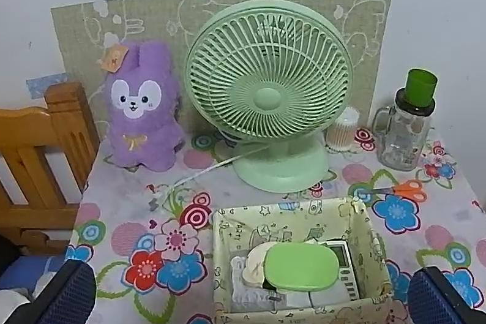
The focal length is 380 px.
The green oval lid at 294,265, the purple plush rabbit: bigger?
purple plush rabbit
Depth-wise, the green desk fan or the purple plush rabbit: which comes first?
green desk fan
distance camera the green oval lid at 294,265
Use mm. Leave out the unit.
448
Judging from the image, how far is the green desk fan at 267,71 from the green oval lid at 294,265 in mm? Leave out the unit.
236
